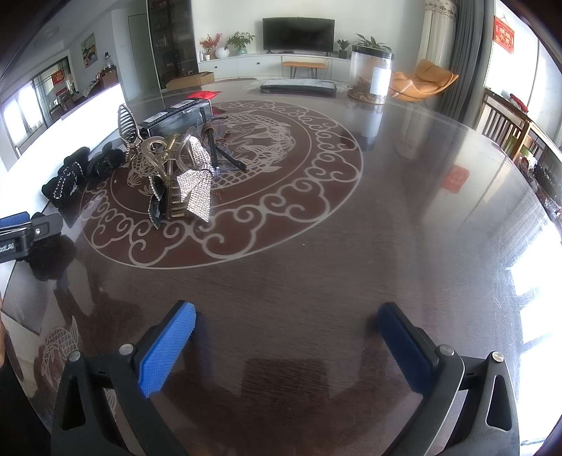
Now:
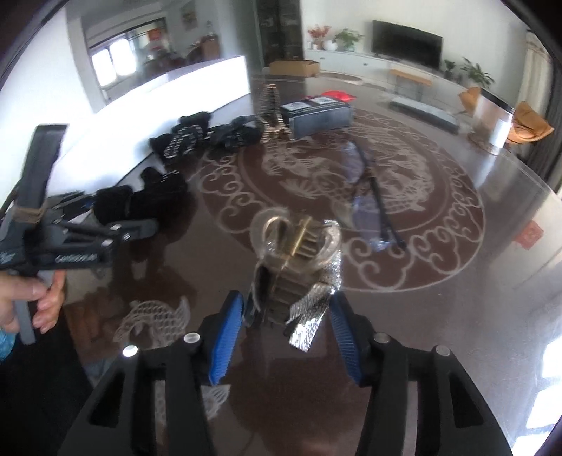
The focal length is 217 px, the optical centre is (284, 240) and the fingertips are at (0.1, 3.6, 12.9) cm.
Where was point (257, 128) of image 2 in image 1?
[122, 148]
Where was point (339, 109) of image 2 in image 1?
[196, 107]
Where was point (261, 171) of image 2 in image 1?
[127, 185]
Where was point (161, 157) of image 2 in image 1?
[52, 200]
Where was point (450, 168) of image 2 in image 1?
[317, 125]
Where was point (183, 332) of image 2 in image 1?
[79, 347]
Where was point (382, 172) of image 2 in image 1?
[234, 149]
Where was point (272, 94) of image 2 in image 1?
[128, 113]
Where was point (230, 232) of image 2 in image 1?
[99, 248]
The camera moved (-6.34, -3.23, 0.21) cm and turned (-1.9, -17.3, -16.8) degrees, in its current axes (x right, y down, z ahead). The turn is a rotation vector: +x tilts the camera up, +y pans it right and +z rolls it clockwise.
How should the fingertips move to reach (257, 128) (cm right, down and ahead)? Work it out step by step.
In image 1: (122, 148)
Lens distortion: too large to triangulate
Estimated depth ≈ 24.2 cm
Right of the camera ≈ -3.4 cm
Down from the camera ≈ -14.1 cm
Offset = (right, down, depth) − fingertips = (-3.4, -14.1, 24.2) − (0.1, 3.6, 12.9) = (-3.5, -17.7, 11.3) cm
Is that point where the fingertips would close? no
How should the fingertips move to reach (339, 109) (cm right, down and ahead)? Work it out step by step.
In image 1: (196, 107)
Lens distortion: too large to triangulate
Estimated depth ≈ 24.7 cm
Right of the camera ≈ 7.3 cm
Down from the camera ≈ -17.7 cm
Offset = (right, down, depth) − fingertips = (7.3, -17.7, 24.7) − (0.1, 3.6, 12.9) = (7.2, -21.3, 11.8) cm
Is that point where the fingertips would close? no
